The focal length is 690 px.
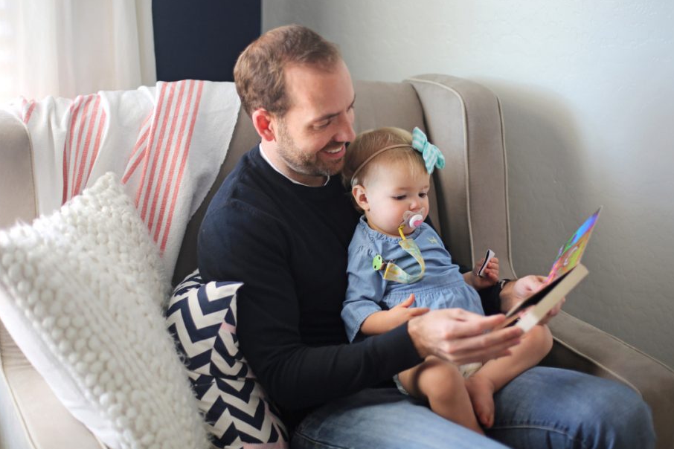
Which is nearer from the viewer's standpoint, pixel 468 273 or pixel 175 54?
pixel 468 273

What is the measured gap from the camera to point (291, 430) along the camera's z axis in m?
1.32

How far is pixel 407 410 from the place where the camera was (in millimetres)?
1196

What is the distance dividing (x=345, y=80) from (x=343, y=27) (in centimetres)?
98

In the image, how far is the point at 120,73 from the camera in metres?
1.79

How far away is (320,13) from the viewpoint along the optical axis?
2.27m

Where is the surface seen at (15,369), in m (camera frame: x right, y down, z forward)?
(-0.56, 0.25, 1.22)

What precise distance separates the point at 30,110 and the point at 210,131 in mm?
366

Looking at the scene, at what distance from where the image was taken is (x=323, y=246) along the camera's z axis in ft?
4.50

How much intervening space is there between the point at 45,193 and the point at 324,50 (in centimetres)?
60

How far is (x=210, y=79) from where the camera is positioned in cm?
225

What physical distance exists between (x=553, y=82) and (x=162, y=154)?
3.23 feet

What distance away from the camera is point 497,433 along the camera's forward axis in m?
1.27

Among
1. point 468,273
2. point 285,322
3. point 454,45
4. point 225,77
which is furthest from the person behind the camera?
point 225,77

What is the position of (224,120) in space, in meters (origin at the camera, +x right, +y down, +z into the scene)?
(-0.25, -0.23, 1.55)

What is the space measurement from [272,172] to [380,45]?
3.07 ft

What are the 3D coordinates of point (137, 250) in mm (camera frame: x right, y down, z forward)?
(-370, 49, 1287)

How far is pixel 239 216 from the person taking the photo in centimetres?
126

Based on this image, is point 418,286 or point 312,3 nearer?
point 418,286

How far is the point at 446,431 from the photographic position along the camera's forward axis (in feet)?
3.73

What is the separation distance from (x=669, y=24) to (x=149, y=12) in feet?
4.23

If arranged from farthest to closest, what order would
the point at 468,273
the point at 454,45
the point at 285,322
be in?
1. the point at 454,45
2. the point at 468,273
3. the point at 285,322

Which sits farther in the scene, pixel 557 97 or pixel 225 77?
pixel 225 77
